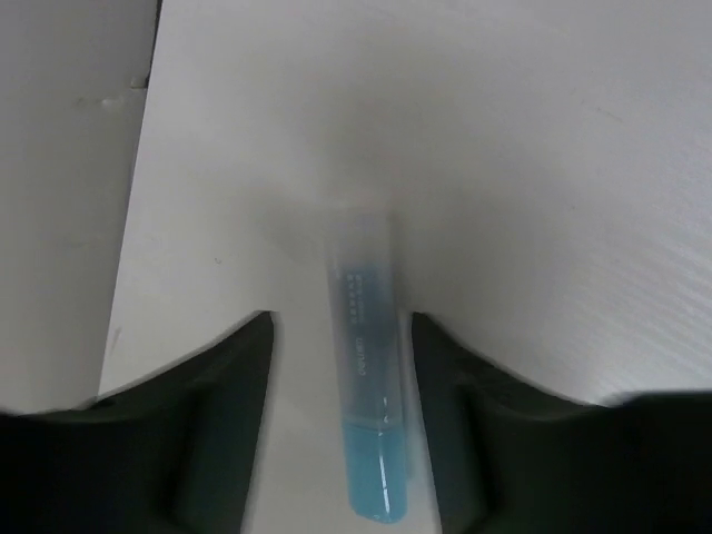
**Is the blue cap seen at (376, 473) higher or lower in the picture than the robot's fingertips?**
lower

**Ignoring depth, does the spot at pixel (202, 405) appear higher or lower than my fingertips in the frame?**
lower

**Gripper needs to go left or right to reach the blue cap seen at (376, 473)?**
right

